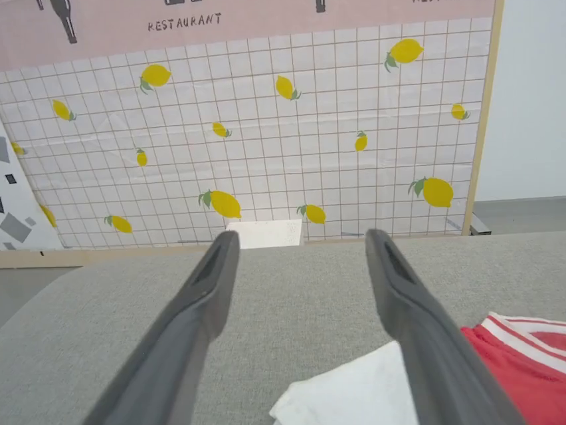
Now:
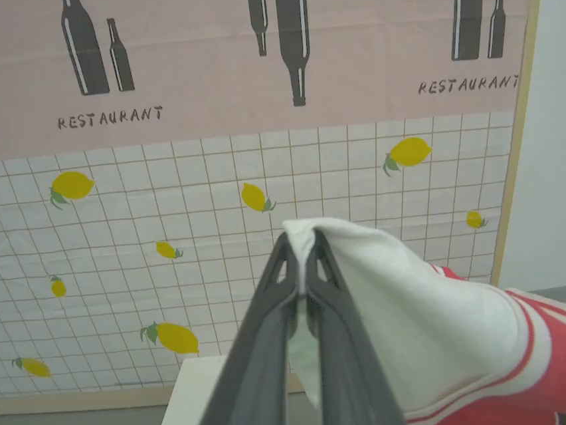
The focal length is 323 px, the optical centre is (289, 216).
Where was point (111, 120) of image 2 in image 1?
[185, 24]
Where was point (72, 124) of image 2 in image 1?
[157, 27]
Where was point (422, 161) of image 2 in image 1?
[416, 59]
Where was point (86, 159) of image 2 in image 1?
[166, 55]
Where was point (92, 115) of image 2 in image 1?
[171, 20]
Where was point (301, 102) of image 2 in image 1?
[322, 9]
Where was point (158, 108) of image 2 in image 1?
[218, 15]
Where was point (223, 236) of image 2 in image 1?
[261, 119]
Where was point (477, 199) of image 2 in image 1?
[461, 94]
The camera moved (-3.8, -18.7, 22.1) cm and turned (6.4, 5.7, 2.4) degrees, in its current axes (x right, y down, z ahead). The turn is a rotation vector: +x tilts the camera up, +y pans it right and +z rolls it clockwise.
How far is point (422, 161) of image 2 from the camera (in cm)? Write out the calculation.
In image 1: (416, 59)
Lens distortion: small
Corrected for the turn = (416, 59) rotated by (-6.4, -5.7, -2.4) degrees = (370, 101)
Parallax in y = 101 - 161 = -60 px
Pixels from centre = 101 - 216 = -115 px
Depth = (focal length * move down - pixels from centre * move ahead) / parallax = (323 * (-18.7) - (-115) * 22.1) / (-60) = (-6040.1 - (-2541.5)) / (-60) = -3498.6 / (-60) = 58.3 cm
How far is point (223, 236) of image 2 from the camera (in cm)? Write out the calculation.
In image 1: (261, 119)
Lens distortion: small
Corrected for the turn = (261, 119) rotated by (-6.4, -5.7, -2.4) degrees = (226, 158)
Parallax in y = 158 - 236 = -78 px
Pixels from centre = 158 - 216 = -58 px
Depth = (focal length * move down - pixels from centre * move ahead) / parallax = (323 * (-18.7) - (-58) * 22.1) / (-78) = (-6040.1 - (-1281.8)) / (-78) = -4758.3 / (-78) = 61.0 cm
